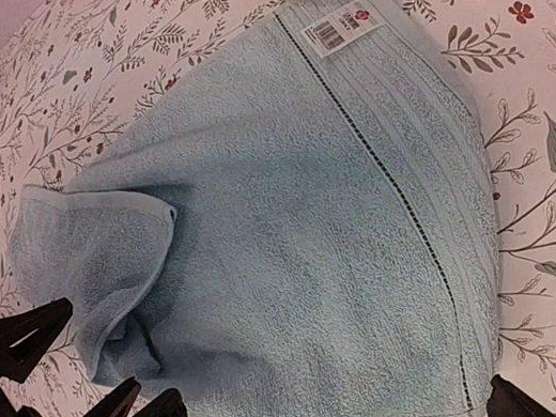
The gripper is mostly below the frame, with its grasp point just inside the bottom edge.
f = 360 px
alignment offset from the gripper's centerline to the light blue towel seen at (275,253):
left by 0.036m, down by 0.022m
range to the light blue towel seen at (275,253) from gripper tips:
0.134m
